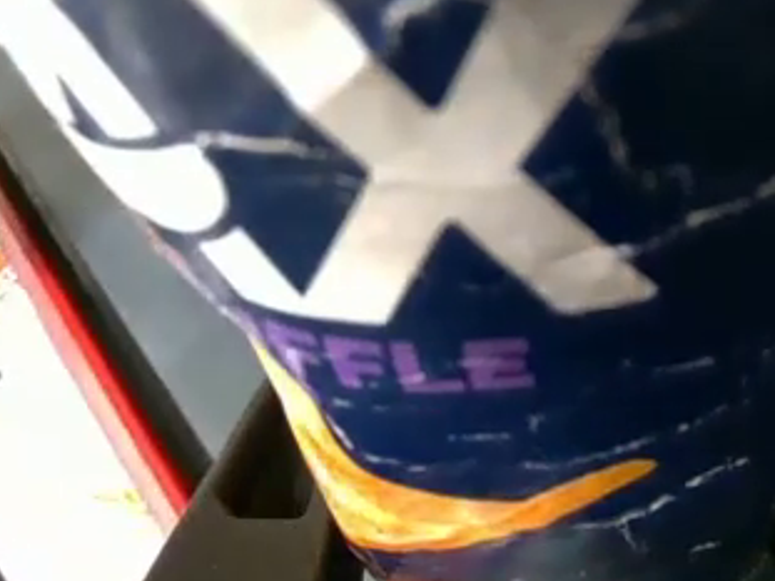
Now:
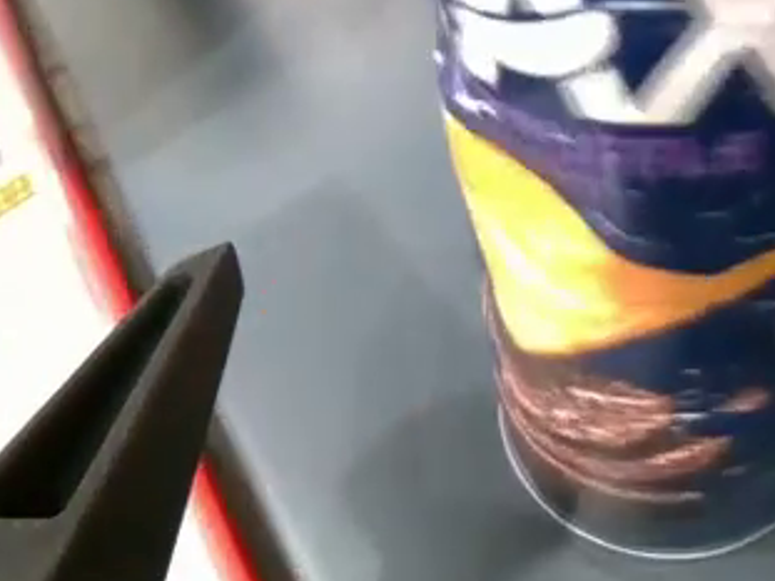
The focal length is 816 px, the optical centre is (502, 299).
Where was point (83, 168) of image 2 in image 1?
[29, 213]
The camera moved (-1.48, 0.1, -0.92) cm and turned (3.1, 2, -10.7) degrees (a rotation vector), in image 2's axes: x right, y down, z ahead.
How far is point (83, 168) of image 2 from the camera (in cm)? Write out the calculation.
Match in image 1: (29, 213)
Lens distortion: small
Corrected for the turn = (29, 213) rotated by (-3.1, -2, 10.7) degrees = (15, 166)
Parallax in x = 15 - 83 = -68 px
Pixels from centre = 15 - 502 = -487 px
Depth = (focal length × move right - pixels from centre × move ahead) / parallax = (816 × (-1.48) - (-487) × (-0.92)) / (-68) = (-1207.68 - 448.04) / (-68) = -1655.72 / (-68) = 24.3 cm
